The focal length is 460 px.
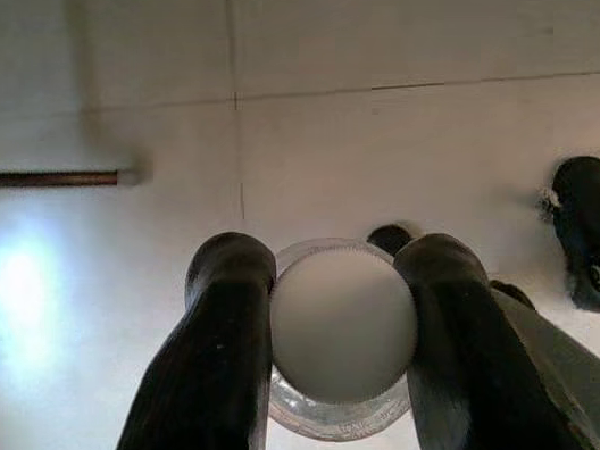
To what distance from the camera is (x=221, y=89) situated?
24.87 inches

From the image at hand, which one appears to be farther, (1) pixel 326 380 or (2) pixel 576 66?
(2) pixel 576 66

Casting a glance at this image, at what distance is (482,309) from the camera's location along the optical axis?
0.070 m

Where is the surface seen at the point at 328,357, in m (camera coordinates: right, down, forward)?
(0.005, 0.023, 0.080)

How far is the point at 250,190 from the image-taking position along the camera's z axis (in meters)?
0.643

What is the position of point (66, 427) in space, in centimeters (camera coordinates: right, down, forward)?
(-38.2, 33.2, 74.8)

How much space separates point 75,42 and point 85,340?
43.8 cm

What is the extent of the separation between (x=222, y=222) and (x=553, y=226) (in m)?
0.441

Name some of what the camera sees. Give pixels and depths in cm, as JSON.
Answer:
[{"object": "floor tiles", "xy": [15, 289], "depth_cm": 72.0}]

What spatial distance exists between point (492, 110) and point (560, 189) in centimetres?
12.9

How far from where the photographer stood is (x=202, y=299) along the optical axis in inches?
2.85

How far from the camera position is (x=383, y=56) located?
23.48 inches

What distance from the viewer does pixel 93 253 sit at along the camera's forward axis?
0.688 m

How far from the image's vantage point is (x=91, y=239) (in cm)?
68.5

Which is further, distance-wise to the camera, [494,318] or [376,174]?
[376,174]

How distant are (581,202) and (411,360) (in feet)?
1.854

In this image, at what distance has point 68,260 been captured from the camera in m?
0.695
